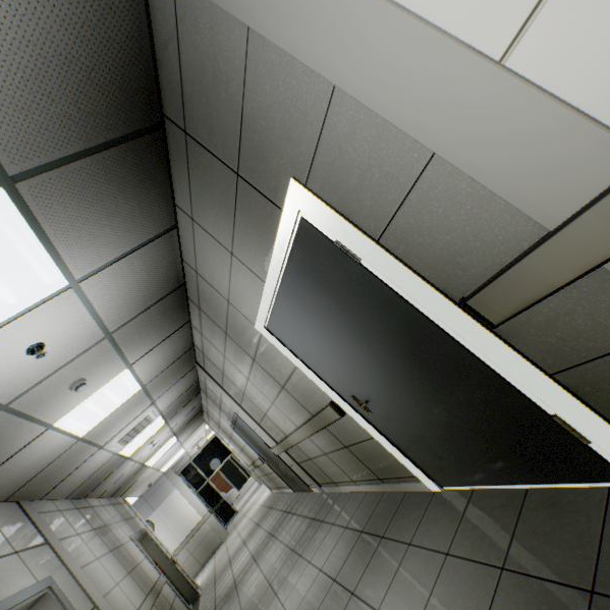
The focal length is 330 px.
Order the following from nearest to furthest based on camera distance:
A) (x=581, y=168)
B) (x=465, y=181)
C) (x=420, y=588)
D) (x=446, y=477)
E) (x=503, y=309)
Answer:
(x=581, y=168)
(x=465, y=181)
(x=503, y=309)
(x=420, y=588)
(x=446, y=477)

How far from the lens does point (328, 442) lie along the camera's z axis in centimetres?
408

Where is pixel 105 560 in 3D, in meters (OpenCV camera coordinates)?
(-3.21, 4.11, 5.28)

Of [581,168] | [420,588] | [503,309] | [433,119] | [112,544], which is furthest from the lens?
[112,544]

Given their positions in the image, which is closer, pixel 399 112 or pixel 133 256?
pixel 399 112

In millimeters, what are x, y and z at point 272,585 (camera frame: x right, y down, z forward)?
(-454, 3873, 4598)

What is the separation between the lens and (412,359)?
6.61 feet

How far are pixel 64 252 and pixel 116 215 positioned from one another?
0.43 meters

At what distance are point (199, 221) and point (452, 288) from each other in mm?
2096

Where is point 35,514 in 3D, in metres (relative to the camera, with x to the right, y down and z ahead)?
(-3.67, 2.85, 4.42)

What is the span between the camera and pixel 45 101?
157 centimetres

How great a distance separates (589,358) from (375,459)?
8.38 ft

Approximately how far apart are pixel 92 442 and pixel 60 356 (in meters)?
2.76

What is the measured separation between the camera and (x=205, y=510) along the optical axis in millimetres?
12373

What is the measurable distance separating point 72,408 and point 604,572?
469 cm

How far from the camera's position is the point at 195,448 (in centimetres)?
1440

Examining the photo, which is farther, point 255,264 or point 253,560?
point 253,560

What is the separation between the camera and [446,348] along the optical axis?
1774mm

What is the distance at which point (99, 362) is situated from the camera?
11.7ft

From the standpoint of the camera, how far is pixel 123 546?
647cm

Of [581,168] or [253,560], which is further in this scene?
[253,560]

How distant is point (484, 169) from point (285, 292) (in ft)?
5.34

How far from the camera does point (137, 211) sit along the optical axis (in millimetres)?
2526
